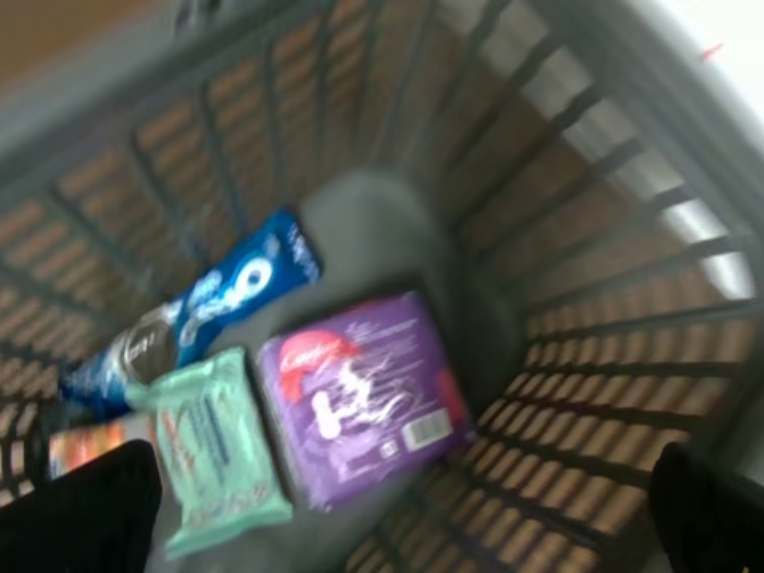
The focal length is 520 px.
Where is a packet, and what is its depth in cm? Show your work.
Location: (268, 265)
Edge pixels: (88, 406), (305, 239)
Span in pixels = √((305 - 88)² + (406 - 239)²) = 274 px
Real span ≈ 19.4 cm
Depth = focal length · real span / span in pixels = 520 · 19.4 / 274 = 36.8 cm
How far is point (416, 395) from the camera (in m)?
0.371
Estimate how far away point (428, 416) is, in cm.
37.2
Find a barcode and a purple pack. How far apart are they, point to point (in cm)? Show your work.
Barcode: pixel (424, 430), depth ≈ 36.9 cm
Purple pack: pixel (360, 389), depth ≈ 36.0 cm
Gap across the image ≈ 5.5 cm
Depth gap = 36.9 - 36.0 = 0.9 cm
Straight-line distance = √(gap across the image² + depth gap²) = √(5.5² + 0.9²) = 5.6 cm
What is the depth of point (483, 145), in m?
0.358
